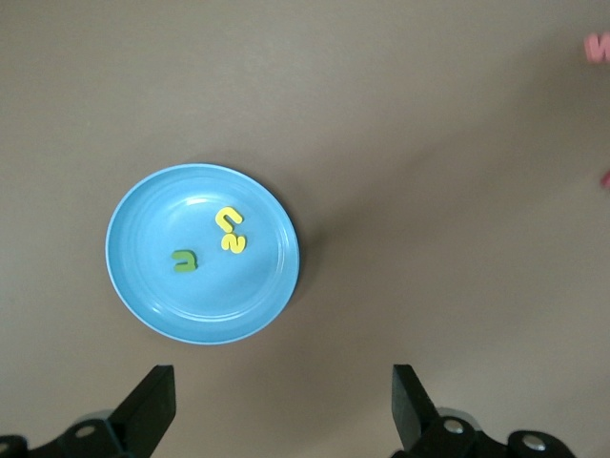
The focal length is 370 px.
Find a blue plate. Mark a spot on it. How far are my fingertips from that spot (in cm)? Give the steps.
Where the fingertips would meet: pixel (284, 373), depth ≈ 16.4 cm
Blue plate: pixel (183, 271), depth ≈ 39.8 cm
Forward = object depth − fingertip depth = 39.8 − 16.4 = 23.4 cm
Right of the fingertips ≈ -12.4 cm
Down from the fingertips ≈ -2.1 cm
Straight-line distance = √(forward² + right² + down²) = √(23.4² + (-12.4)² + (-2.1)²) = 26.6 cm
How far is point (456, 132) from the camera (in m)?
0.388
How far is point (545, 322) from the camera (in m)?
0.456
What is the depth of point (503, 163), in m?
0.400
